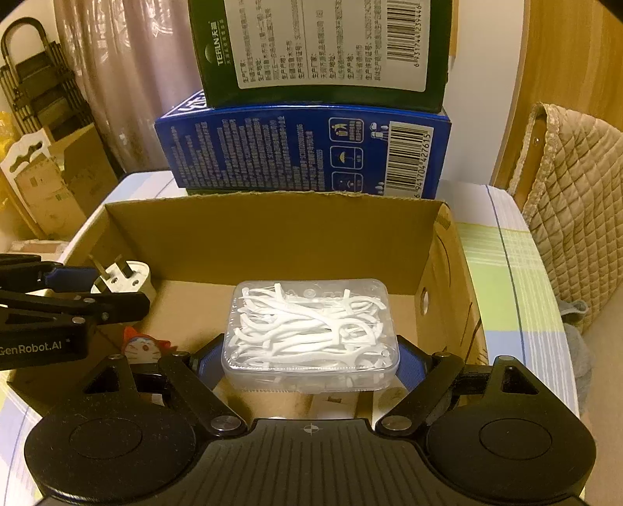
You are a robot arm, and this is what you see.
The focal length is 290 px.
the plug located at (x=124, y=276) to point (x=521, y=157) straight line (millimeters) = 545
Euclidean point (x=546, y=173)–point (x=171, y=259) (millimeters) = 537
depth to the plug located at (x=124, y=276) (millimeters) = 174
